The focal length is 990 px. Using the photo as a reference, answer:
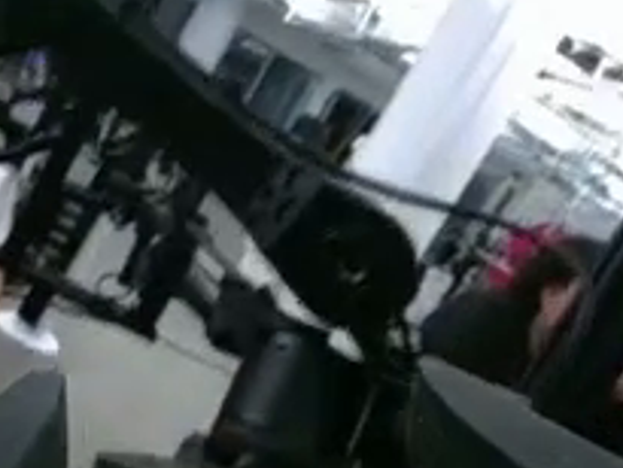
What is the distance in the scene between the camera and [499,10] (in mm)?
4948

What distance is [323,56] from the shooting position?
16.727 ft

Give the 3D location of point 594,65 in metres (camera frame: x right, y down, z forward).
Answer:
(1.322, -0.808, 4.973)

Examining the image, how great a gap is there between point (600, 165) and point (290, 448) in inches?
191.55

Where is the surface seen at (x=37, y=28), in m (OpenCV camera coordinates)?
(-0.129, -0.097, 0.451)

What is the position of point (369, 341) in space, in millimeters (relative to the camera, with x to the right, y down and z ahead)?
(24, 48, 446)

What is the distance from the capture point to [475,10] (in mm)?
4949

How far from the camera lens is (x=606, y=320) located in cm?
56.0

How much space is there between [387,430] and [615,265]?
18.8 centimetres

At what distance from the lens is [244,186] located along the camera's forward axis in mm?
451

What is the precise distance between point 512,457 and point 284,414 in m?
0.354

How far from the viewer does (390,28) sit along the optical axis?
16.716 ft

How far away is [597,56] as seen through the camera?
496.2 centimetres

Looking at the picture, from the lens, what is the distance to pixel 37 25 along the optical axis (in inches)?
17.76

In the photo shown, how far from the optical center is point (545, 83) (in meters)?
4.994
